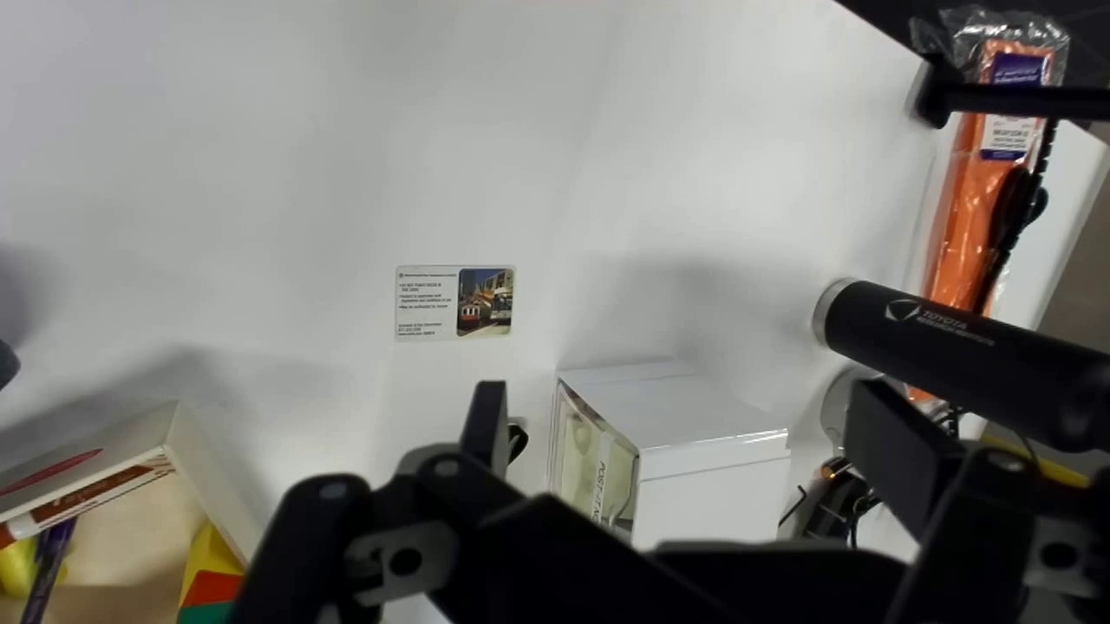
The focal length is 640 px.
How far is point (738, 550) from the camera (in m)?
0.10
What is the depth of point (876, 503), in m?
0.66
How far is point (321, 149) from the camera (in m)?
0.38
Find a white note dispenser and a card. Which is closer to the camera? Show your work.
White note dispenser: pixel (685, 434), depth ≈ 40.1 cm
Card: pixel (456, 302), depth ≈ 44.6 cm
Depths: 40.1 < 44.6
Answer: white note dispenser
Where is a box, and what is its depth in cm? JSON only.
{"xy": [207, 494], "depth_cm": 38.0}
